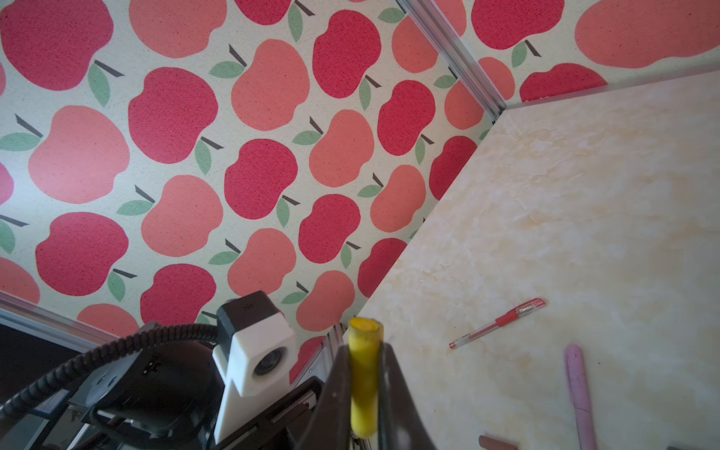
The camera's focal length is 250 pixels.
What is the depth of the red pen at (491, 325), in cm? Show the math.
Real size ≈ 14.9 cm
Edges: (450, 346), (542, 300)
Size in the image = √((542 - 450)² + (346 - 300)²) = 103 px
Distance from the camera = focal length · real size / size in the image = 250 · 14.9 / 103 = 36.2 cm
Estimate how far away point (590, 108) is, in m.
0.450
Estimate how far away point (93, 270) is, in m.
0.545
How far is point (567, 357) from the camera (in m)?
0.279
